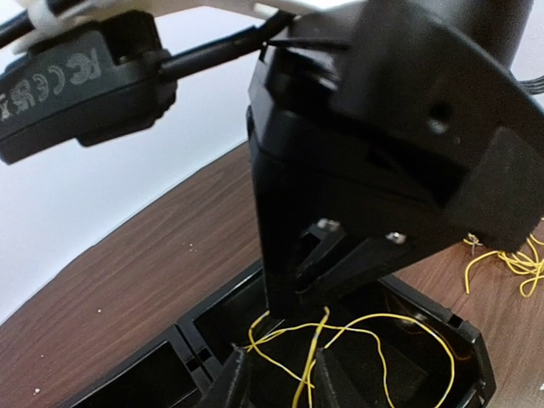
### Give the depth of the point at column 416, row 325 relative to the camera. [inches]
6.0 inches

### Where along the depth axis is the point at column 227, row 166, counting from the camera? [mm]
448 millimetres

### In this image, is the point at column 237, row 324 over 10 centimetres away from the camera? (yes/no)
Yes

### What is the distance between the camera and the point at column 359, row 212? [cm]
6.2 centimetres

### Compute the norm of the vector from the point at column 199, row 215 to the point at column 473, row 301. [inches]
13.1 inches

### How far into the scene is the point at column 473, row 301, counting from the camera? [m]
0.205 metres

